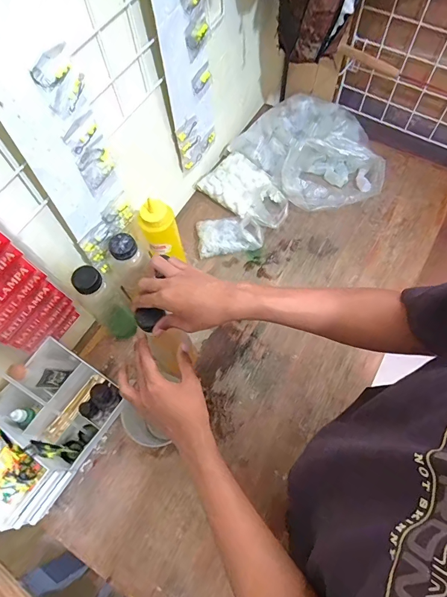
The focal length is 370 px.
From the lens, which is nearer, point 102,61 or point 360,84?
point 102,61

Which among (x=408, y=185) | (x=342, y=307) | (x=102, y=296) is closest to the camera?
(x=342, y=307)

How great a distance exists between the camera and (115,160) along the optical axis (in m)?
1.025

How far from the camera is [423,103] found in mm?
792

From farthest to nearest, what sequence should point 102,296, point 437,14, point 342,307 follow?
point 437,14
point 102,296
point 342,307

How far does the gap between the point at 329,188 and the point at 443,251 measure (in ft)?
1.480

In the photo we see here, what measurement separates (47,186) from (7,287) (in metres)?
0.129

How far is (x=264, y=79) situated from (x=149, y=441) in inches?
32.83

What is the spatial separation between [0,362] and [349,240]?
0.654m

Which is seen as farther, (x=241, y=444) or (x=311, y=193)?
(x=311, y=193)

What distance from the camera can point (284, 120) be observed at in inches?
31.83

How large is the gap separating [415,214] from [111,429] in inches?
28.51

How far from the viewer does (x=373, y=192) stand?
76.3 centimetres

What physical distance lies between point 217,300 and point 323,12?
1.728 feet

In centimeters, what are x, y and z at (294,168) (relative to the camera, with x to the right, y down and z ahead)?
(15.0, -27.3, 76.9)

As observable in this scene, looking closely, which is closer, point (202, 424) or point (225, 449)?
point (202, 424)

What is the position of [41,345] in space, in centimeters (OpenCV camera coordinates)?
(-28.4, 7.3, 57.1)

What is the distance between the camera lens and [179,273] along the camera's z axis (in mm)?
475

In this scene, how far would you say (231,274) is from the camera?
28.90 inches

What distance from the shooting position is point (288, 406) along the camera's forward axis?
625 millimetres

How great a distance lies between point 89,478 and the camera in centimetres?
58.3

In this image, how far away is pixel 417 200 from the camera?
2.536 feet

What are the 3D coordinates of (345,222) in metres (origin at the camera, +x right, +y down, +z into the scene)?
(0.252, -0.156, 0.757)
